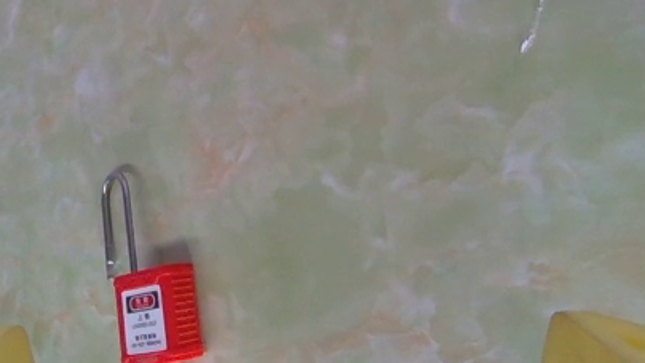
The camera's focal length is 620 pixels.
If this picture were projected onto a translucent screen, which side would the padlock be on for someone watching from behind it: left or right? right
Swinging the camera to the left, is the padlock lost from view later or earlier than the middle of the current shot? later
